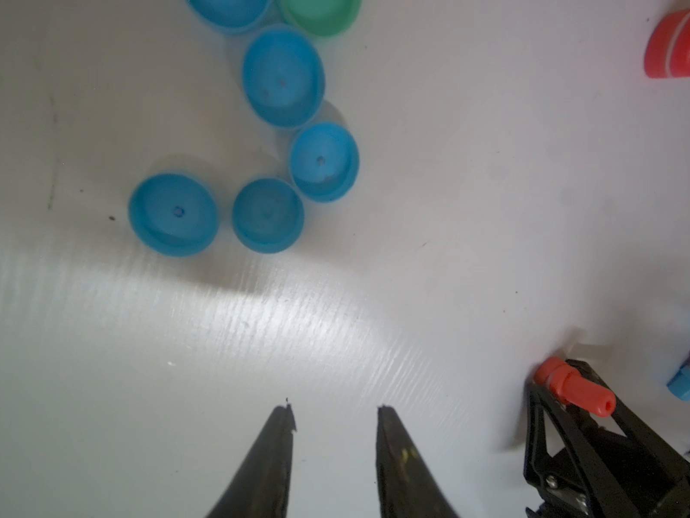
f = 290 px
* **shallower of the point at x=581, y=152 and the point at x=419, y=87:** The point at x=419, y=87.
* **the point at x=271, y=308 camera depth:** 4.9 inches.
* **z offset the point at x=363, y=367 from the point at x=346, y=188:** 1.9 inches.
* **distance from camera to the point at x=173, y=33:** 3.1 inches.
* **range the point at x=193, y=345 to the point at x=419, y=87:** 5.2 inches.
